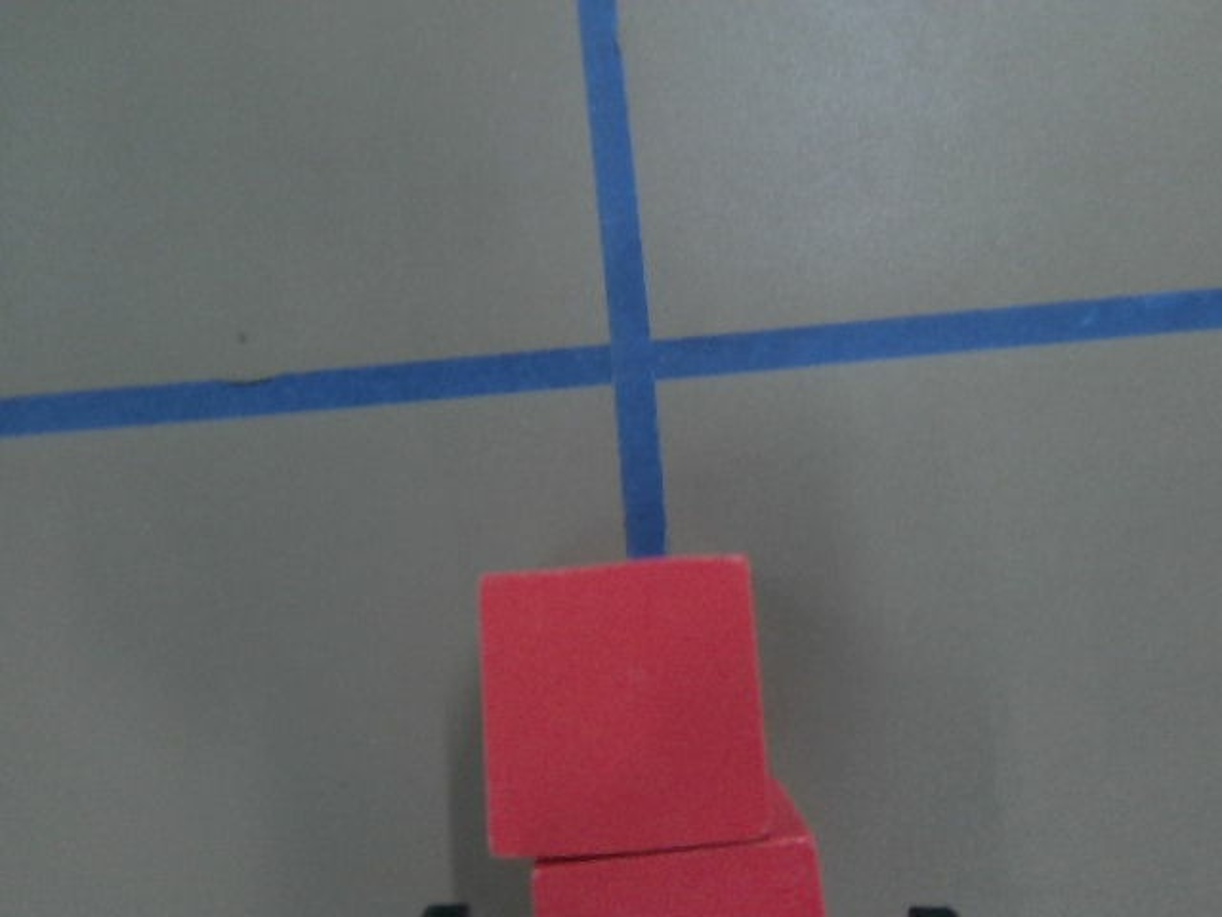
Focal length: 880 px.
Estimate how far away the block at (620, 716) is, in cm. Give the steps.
Actual size ≈ 5.0 cm
Endpoints: (607, 567), (632, 850)
Size in pixels = √((632 - 607)² + (850 - 567)²) = 284 px
Distance from the camera = focal length × actual size / size in pixels = 880 × 5.0 / 284 = 15.5 cm
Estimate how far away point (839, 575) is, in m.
0.208
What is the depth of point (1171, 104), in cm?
21.7
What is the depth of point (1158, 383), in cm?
20.9
